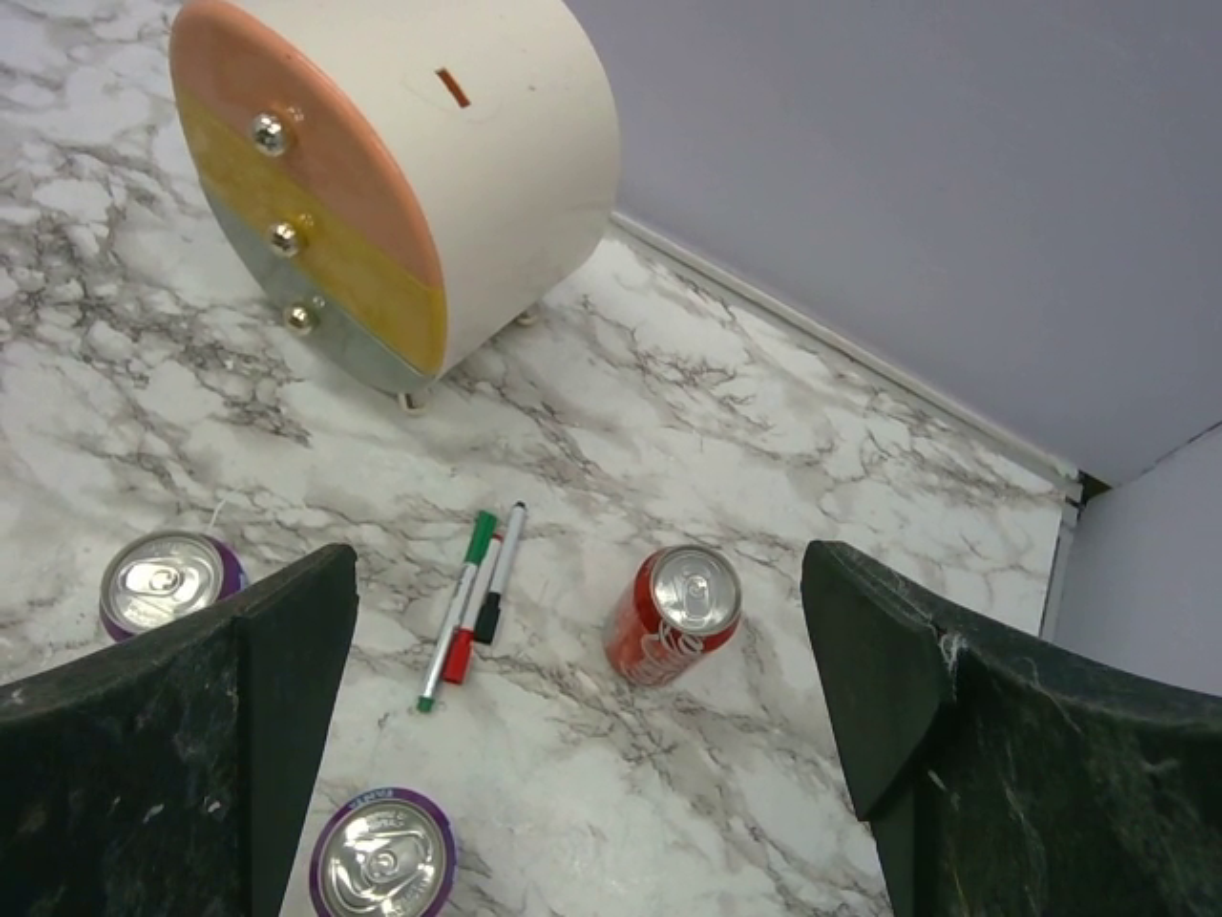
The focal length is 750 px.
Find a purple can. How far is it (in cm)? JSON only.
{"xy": [384, 851], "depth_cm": 33.1}
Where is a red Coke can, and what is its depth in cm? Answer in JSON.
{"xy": [676, 612], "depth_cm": 41.5}
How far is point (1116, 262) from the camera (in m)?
0.55
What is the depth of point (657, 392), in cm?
62.6
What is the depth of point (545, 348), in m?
0.62
